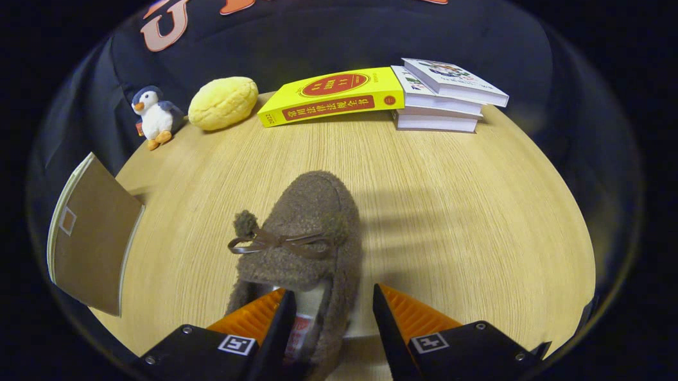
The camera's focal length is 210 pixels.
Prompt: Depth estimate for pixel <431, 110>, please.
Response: Around 29 centimeters.

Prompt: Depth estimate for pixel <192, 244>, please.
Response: Around 22 centimeters.

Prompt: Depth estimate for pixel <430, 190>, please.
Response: Around 23 centimeters.

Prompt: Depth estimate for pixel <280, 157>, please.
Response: Around 31 centimeters.

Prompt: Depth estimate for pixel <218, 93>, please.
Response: Around 35 centimeters.

